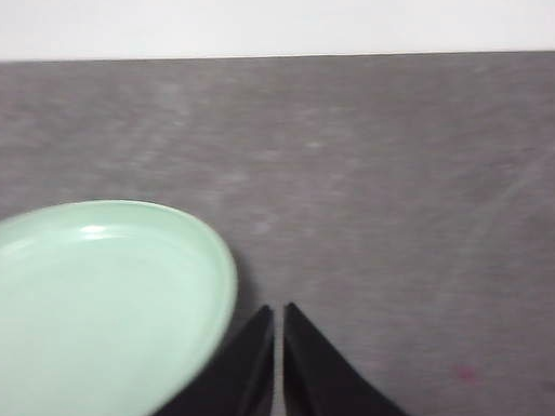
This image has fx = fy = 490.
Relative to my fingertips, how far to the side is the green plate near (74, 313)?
left: 121 millimeters

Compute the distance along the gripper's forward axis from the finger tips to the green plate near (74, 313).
roughly 144 millimeters

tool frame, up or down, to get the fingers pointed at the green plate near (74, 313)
down

